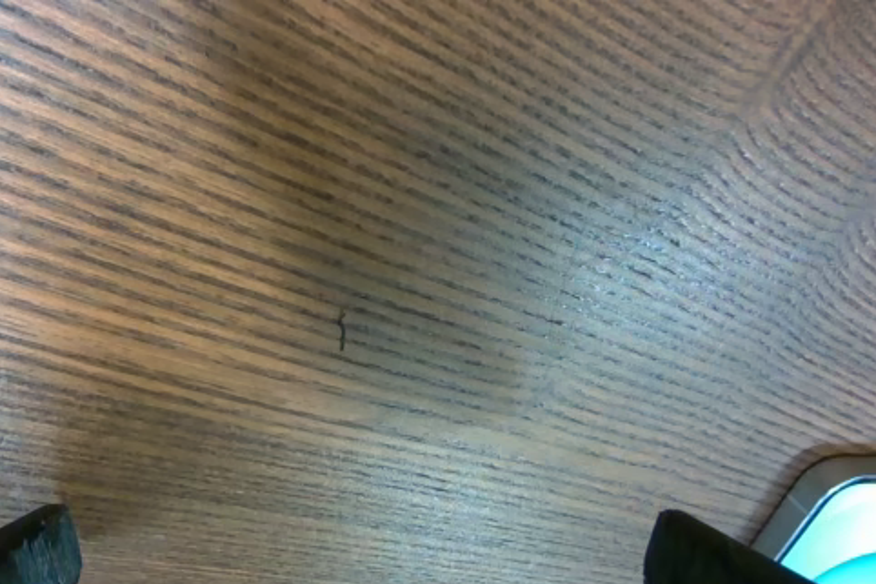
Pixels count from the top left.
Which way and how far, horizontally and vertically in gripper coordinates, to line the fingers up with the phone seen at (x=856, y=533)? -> Right by 12.1 cm, down by 3.7 cm.
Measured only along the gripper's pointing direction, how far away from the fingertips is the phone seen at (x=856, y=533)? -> 3.7 cm.
